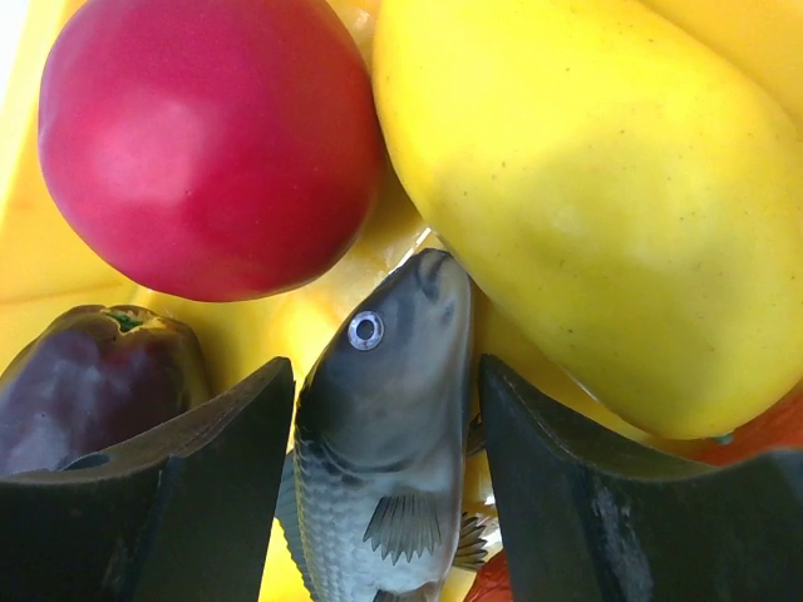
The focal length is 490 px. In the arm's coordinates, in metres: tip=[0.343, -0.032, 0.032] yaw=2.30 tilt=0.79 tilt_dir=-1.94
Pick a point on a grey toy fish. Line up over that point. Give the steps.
Grey toy fish: pixel (374, 523)
Going straight down, the gripper lands at: (384, 368)
Error right in the picture ≈ 0.008 m (as if seen from straight overhead; perspective puts the point's pixel left of the landing spot)
Error up in the picture ≈ -0.036 m
Picture right, in the arm's axes = (cos(yaw), sin(yaw)) = (cos(2.30), sin(2.30)) = (-0.666, 0.746)
Picture up, in the arm's axes = (-sin(yaw), cos(yaw)) = (-0.746, -0.666)
Move = error right × picture right + error up × picture up = 0.008 × (-0.666, 0.746) + (-0.036) × (-0.746, -0.666) = (0.022, 0.030) m
Goal = tip + move = (0.343, -0.032) + (0.022, 0.030) = (0.365, -0.002) m
Distance to move = √(0.022² + 0.030²) = 0.037 m
Already lined up (within 0.02 m)? 0.037 ≥ 0.02, so no
